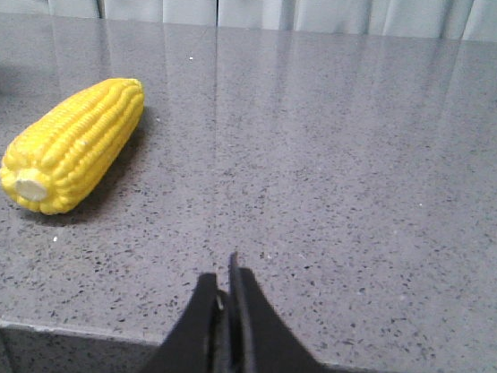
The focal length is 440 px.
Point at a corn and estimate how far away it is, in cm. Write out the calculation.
Pixel: (73, 144)
Edges: (48, 113), (107, 172)
Apparent size = √((107 − 48)² + (172 − 113)²) = 83 px
Actual size ≈ 5.1 cm
Depth = focal length × actual size ÷ apparent size = 440 × 5.1 ÷ 83 = 27.0 cm
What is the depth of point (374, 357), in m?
0.18
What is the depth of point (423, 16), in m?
0.69
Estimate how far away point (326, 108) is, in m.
0.42
